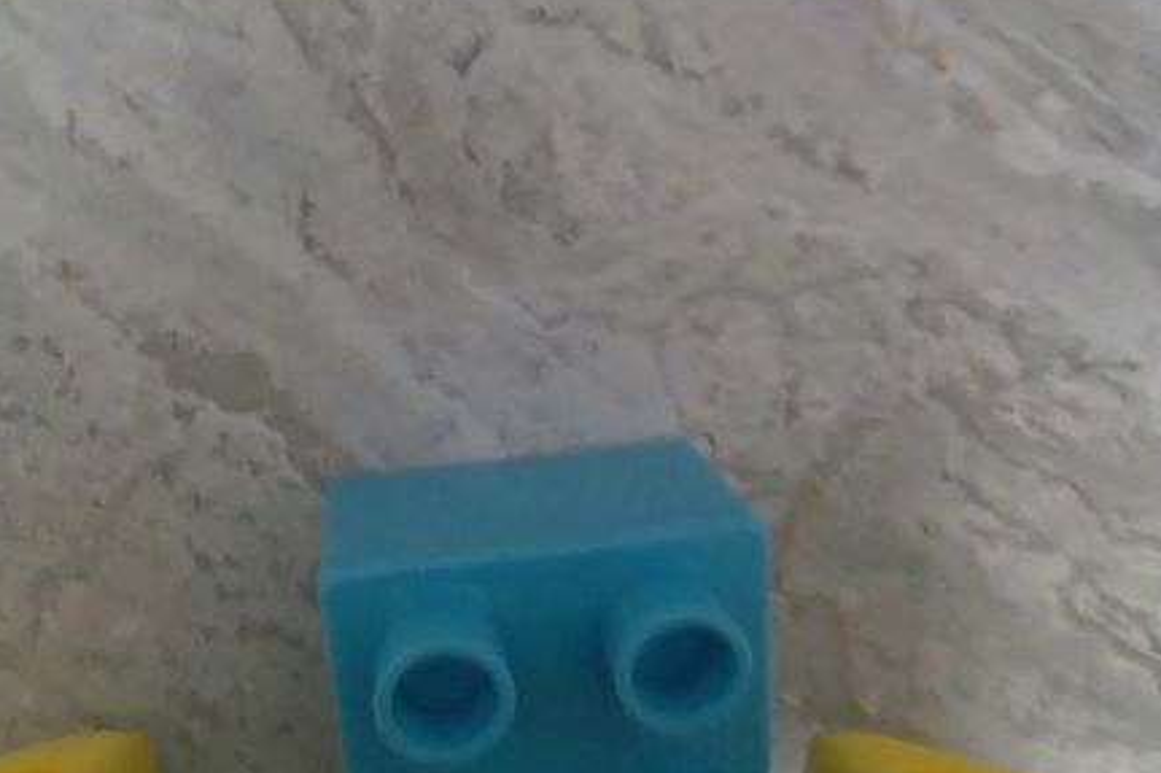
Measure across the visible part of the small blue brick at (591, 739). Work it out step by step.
True span ≈ 3.0 cm
Endpoints: (343, 739), (766, 739)
Apparent span = 766 − 343 = 423 px
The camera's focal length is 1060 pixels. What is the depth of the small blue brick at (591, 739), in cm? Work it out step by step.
Depth = focal length × true span ÷ apparent span = 1060 × 3.0 ÷ 423 = 7.5 cm
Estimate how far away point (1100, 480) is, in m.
0.096
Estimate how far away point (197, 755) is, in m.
0.095
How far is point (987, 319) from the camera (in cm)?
9.0
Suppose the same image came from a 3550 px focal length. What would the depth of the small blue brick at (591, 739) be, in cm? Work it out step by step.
Depth = focal length × true span ÷ apparent span = 3550 × 3.0 ÷ 423 = 25.2 cm
